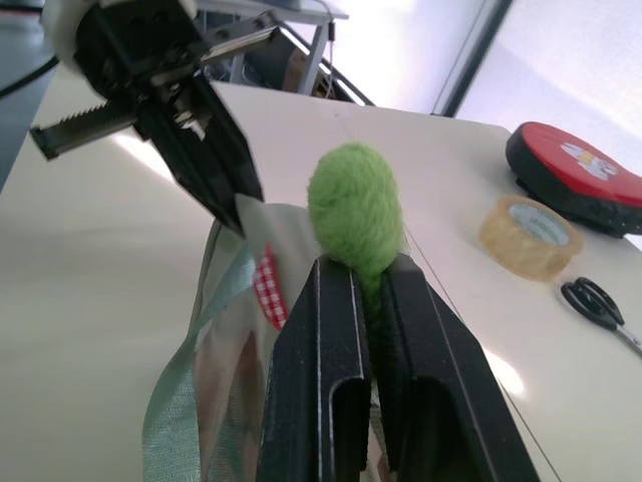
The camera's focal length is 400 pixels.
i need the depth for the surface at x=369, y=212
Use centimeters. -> It's about 7.6 centimeters away.
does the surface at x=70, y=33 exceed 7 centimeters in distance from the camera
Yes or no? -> yes
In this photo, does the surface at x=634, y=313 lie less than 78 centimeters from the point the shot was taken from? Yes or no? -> yes
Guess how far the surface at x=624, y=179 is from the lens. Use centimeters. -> The camera is 59.4 centimeters from the surface at x=624, y=179.
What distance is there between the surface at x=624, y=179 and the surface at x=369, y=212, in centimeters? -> They're about 69.8 centimeters apart.
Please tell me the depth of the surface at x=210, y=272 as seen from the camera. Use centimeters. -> Maybe 17.8 centimeters.
